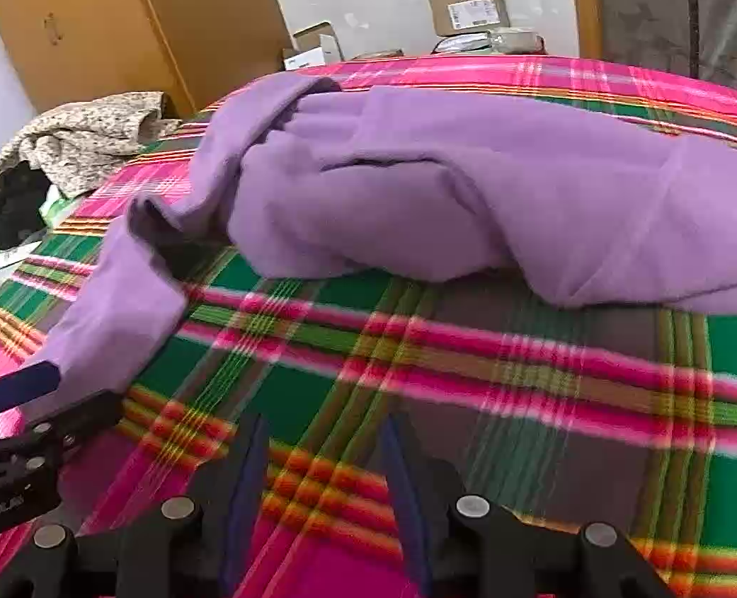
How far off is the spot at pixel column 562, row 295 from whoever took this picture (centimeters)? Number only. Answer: 18
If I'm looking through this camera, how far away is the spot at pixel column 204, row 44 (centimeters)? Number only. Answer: 98
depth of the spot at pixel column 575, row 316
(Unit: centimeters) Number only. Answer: 18
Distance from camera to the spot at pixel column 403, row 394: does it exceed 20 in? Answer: No.
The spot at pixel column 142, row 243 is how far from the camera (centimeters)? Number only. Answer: 22
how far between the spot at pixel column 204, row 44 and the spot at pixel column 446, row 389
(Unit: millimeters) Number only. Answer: 1191
